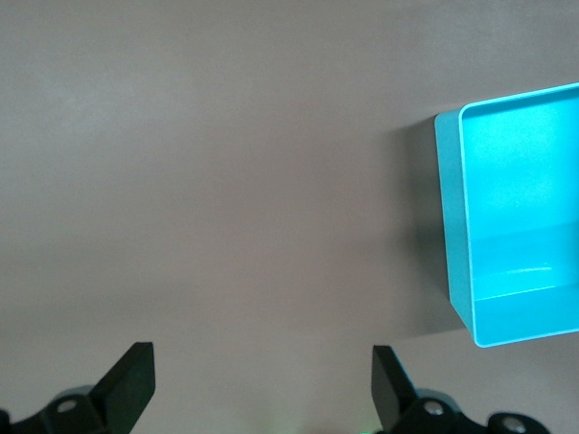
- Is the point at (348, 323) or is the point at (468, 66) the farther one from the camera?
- The point at (348, 323)
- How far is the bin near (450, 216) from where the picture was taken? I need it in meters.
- ~0.523 m
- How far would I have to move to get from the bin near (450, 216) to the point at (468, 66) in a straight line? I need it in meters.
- ~0.205 m
